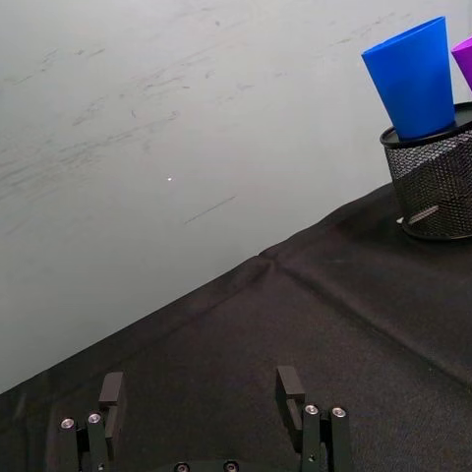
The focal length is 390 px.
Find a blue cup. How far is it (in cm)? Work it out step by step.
Position in the image: (407, 66)
Edge pixels: (402, 34), (444, 128)
Size in pixels = √((444 - 402)² + (128 - 34)²) = 103 px
Physical size ≈ 8.2 cm
Distance from the camera = focal length × physical size / size in pixels = 390 × 8.2 / 103 = 31.0 cm
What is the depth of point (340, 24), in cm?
70.6
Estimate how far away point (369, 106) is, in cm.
78.4
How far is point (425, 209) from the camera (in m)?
0.345
